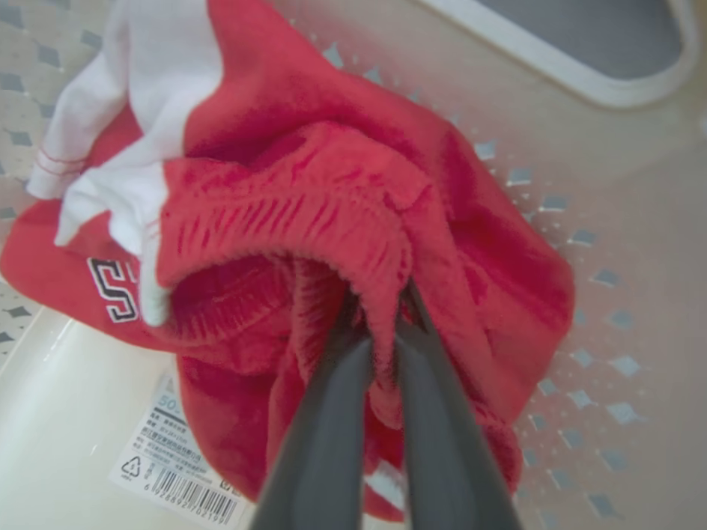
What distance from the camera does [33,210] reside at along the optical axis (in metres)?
0.157

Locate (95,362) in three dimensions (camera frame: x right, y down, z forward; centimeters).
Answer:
(-12.9, 4.9, 19.5)

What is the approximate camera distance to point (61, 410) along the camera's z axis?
19.2 cm

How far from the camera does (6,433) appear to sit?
0.617 feet

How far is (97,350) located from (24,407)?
0.142ft

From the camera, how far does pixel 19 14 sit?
0.339 ft

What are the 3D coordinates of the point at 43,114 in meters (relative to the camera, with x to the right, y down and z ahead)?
(-0.110, -0.054, 0.135)

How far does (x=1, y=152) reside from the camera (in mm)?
136

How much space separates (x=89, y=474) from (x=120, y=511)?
0.024 m

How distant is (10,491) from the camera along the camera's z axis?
0.186 metres

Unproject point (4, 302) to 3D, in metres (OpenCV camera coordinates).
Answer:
(-0.155, 0.017, 0.172)

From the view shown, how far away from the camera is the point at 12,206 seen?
0.152 metres

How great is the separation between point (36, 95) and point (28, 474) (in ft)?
0.584

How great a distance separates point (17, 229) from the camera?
15.6 centimetres

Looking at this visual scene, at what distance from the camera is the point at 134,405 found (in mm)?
195
